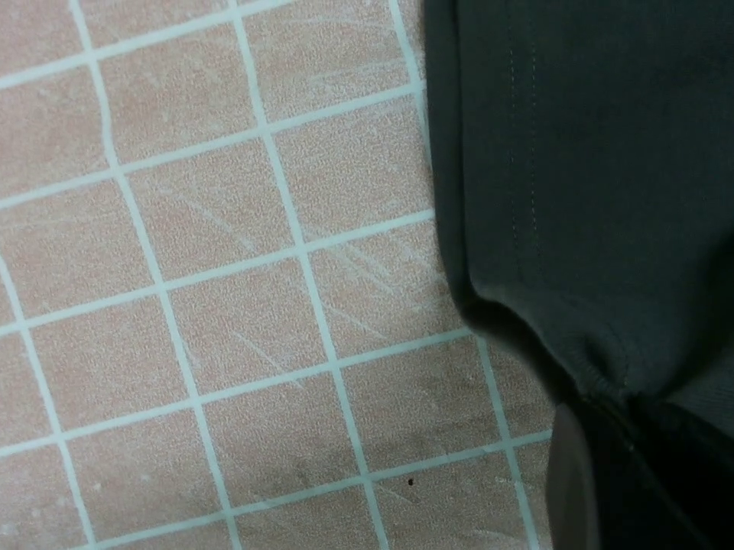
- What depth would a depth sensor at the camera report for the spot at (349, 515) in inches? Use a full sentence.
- Seen from the camera, the spot at (349, 515) lies at a depth of 9.1in.
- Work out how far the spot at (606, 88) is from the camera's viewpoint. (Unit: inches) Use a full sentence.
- The spot at (606, 88) is at a depth of 8.5in.
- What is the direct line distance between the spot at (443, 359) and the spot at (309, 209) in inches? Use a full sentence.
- The distance separating the spot at (443, 359) and the spot at (309, 209) is roughly 2.6in.
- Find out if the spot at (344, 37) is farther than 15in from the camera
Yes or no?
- No.
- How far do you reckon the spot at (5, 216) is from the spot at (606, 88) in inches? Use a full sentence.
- As the crow flies, the spot at (5, 216) to the spot at (606, 88) is 7.7in.
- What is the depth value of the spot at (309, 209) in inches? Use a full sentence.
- The image puts the spot at (309, 209) at a depth of 8.7in.
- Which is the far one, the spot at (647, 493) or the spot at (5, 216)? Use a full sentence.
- Between the spot at (647, 493) and the spot at (5, 216), the object deeper in the scene is the spot at (5, 216).
